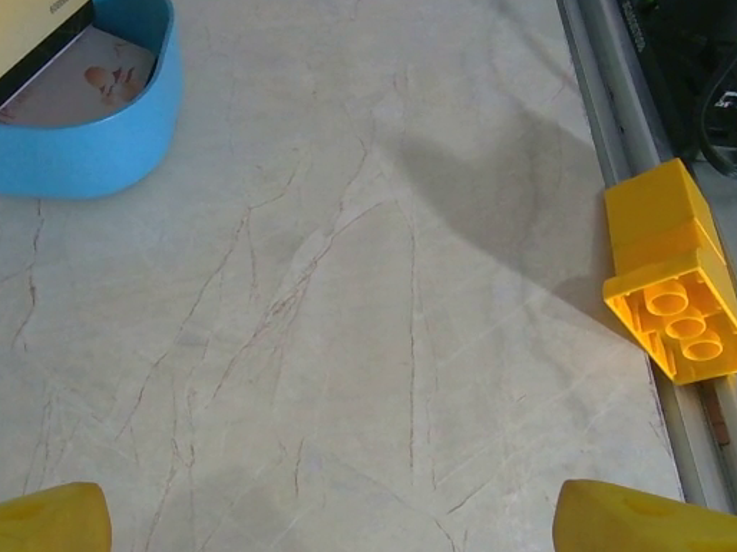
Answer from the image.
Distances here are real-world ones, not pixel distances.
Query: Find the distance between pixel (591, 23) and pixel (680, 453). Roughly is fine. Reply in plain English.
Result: Pixel (591, 23) and pixel (680, 453) are 26cm apart.
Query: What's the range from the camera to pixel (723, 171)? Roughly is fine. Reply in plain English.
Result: The camera depth at pixel (723, 171) is 28cm.
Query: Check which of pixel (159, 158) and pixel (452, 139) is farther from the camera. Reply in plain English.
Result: Depth comparison of pixel (159, 158) and pixel (452, 139): the farther is pixel (452, 139).
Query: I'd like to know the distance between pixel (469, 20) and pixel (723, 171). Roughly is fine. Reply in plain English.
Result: The real-world distance between pixel (469, 20) and pixel (723, 171) is approximately 16cm.
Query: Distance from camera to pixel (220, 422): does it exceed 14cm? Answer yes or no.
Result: Yes
